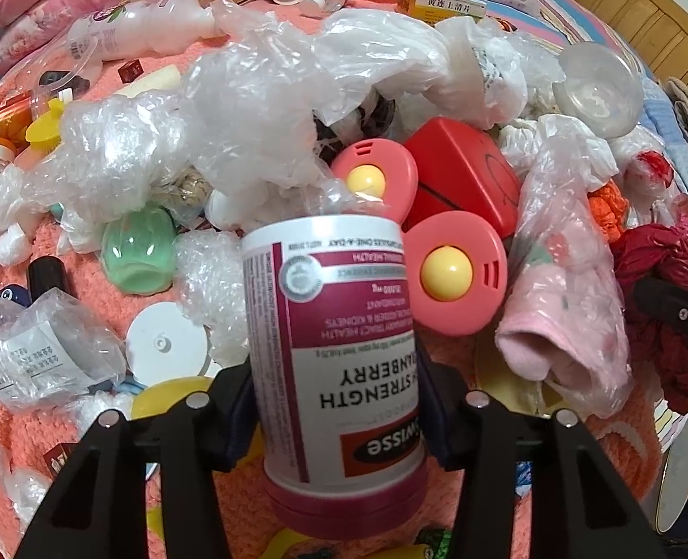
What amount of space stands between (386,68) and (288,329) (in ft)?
0.375

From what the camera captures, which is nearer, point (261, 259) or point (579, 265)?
point (261, 259)

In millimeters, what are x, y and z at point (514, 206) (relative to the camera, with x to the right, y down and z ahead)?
(72, -30, 115)

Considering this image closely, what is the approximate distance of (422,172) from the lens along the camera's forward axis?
0.122 meters

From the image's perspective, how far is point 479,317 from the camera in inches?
4.00

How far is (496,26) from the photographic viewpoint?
0.129m

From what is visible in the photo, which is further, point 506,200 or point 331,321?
point 506,200

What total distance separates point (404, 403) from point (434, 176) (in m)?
0.088

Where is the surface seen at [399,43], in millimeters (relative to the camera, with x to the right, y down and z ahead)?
(25, -103, 108)

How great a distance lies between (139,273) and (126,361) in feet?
0.159

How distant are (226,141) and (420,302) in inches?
3.44

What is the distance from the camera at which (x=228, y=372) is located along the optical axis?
3.61 inches

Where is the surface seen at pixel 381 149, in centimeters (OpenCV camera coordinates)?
(1.7, -5.7, 12.9)

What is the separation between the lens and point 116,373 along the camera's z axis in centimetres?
11.8

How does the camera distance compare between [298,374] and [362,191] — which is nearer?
[298,374]

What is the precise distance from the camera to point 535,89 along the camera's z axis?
0.128 m

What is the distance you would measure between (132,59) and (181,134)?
1.049 ft

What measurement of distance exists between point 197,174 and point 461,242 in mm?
118

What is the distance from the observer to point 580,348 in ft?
0.272

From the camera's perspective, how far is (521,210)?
109 millimetres

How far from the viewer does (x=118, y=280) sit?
0.139 metres
